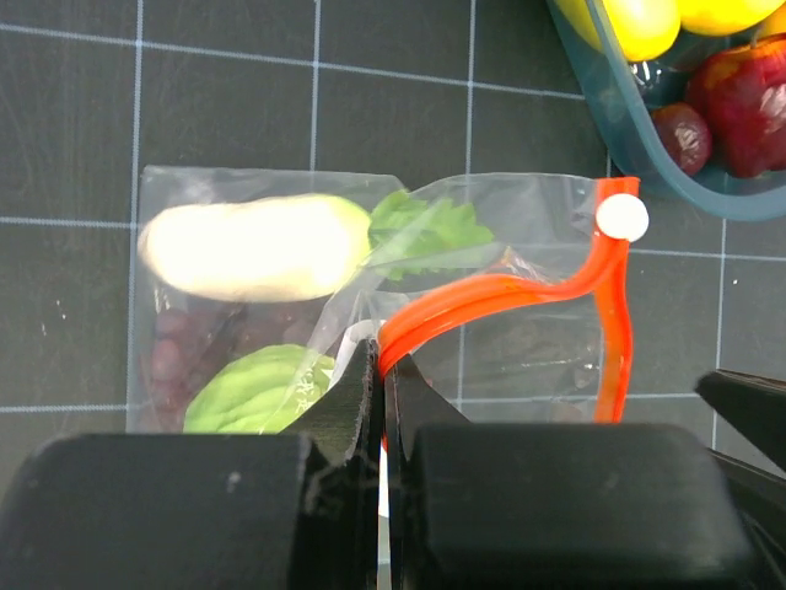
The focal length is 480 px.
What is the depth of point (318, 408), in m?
0.094
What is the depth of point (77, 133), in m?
0.277
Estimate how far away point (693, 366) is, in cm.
36.8
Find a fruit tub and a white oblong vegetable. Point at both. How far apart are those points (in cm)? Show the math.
Fruit tub: at (615, 85), depth ≈ 27.1 cm
White oblong vegetable: at (274, 248), depth ≈ 28.3 cm
Gap in the image plane ≈ 21.6 cm
Depth gap = 28.3 - 27.1 = 1.2 cm
Straight-line distance = √(gap in the image plane² + depth gap²) = √(21.6² + 1.2²) = 21.6 cm
